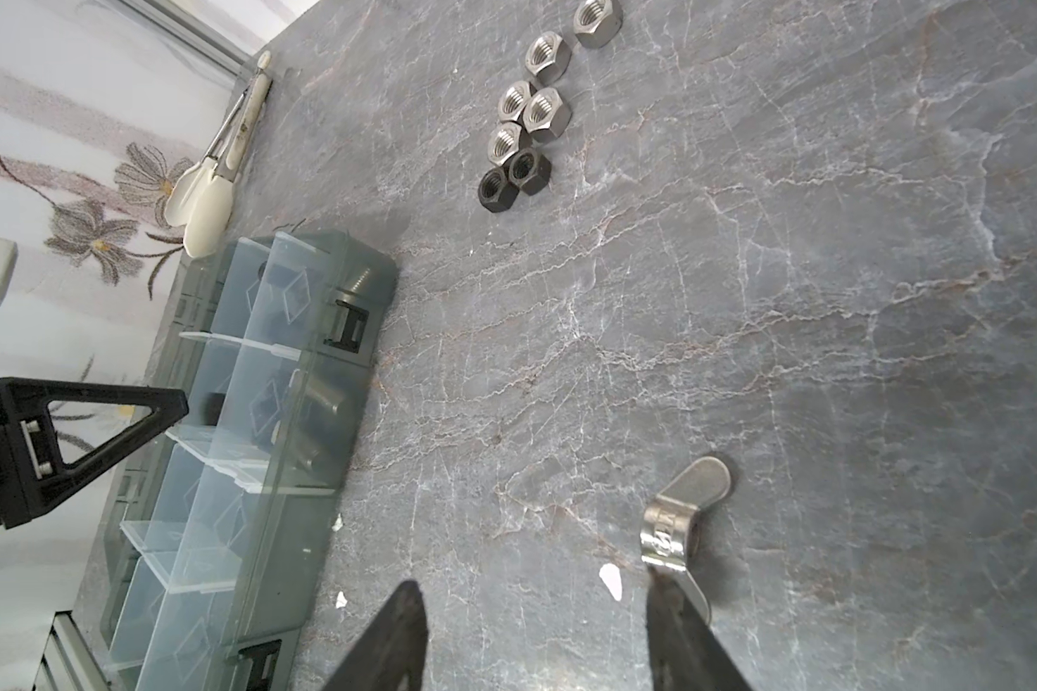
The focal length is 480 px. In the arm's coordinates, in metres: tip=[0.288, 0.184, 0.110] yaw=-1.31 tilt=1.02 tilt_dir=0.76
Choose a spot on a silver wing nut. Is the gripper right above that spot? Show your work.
Silver wing nut: pixel (682, 516)
Spot straight below the gripper: (690, 576)
Offset right in the picture ≈ 0.000 m
Offset up in the picture ≈ 0.018 m
Picture right, in the arm's axes = (cos(yaw), sin(yaw)) = (cos(-1.31), sin(-1.31)) = (0.258, -0.966)
Picture up, in the arm's axes = (-sin(yaw), cos(yaw)) = (0.966, 0.258)
Move = offset right * picture right + offset up * picture up = 0.000 * (0.258, -0.966) + 0.018 * (0.966, 0.258) = (0.017, 0.005) m
Target = tip + move = (0.288, 0.184) + (0.017, 0.005) = (0.305, 0.189) m
Distance to move = sqrt(0.017^2 + 0.005^2) = 0.018 m
Lined up (within 0.02 m)? 0.018 < 0.02, so yes
